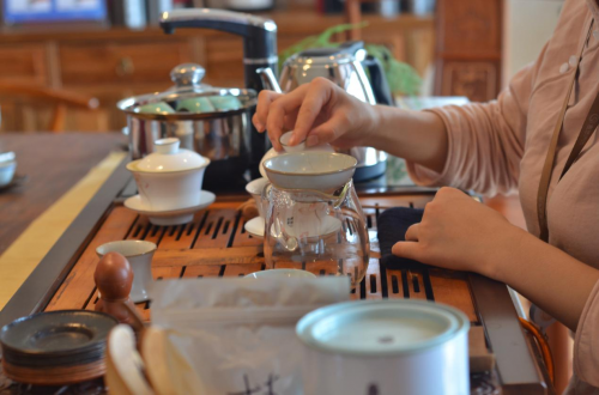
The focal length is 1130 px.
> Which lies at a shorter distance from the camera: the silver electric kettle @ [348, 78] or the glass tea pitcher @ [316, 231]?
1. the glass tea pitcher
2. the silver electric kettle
1
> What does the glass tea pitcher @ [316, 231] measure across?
0.3 feet
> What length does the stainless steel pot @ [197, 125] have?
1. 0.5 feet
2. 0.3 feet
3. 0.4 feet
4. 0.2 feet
1
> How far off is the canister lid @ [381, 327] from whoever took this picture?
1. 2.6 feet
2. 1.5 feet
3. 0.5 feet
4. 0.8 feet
1
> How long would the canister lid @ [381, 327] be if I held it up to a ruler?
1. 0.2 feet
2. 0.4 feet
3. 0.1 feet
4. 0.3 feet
2
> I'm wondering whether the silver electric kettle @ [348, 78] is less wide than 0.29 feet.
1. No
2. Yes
1
